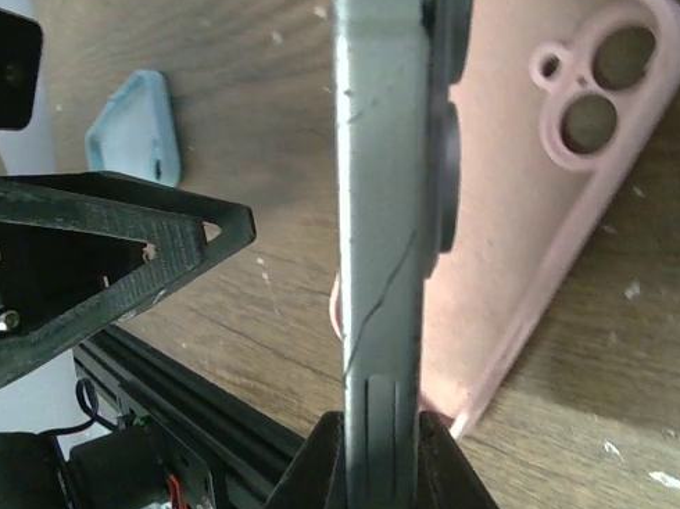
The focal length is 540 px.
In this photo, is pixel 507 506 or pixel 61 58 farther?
pixel 61 58

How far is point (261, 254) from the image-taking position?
28.4 centimetres

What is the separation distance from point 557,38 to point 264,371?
0.744ft

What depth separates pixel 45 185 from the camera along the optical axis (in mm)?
218

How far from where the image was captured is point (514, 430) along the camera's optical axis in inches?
6.88

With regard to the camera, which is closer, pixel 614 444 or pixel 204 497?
pixel 614 444

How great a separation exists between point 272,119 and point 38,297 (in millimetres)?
125

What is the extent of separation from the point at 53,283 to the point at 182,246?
5.4 centimetres

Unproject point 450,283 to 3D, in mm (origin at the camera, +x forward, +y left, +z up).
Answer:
(181, -37, -10)

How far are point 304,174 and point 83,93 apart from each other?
0.329 metres

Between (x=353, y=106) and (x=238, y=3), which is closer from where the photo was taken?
(x=353, y=106)

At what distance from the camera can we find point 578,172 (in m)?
0.140

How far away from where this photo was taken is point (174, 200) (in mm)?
222

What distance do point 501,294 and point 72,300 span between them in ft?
0.498

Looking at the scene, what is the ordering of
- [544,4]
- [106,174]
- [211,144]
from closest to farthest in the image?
[544,4]
[106,174]
[211,144]

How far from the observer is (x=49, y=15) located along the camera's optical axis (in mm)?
520

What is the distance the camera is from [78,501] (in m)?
0.378

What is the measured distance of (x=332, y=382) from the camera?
25.3 centimetres

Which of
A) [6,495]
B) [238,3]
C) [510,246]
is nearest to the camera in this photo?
[510,246]

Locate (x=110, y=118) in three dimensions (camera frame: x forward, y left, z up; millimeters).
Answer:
(417, 174, 103)

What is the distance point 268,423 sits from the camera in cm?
31.4

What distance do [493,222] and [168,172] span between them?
0.238 meters

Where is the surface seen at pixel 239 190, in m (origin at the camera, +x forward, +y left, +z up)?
(0.291, 0.053, 0.034)
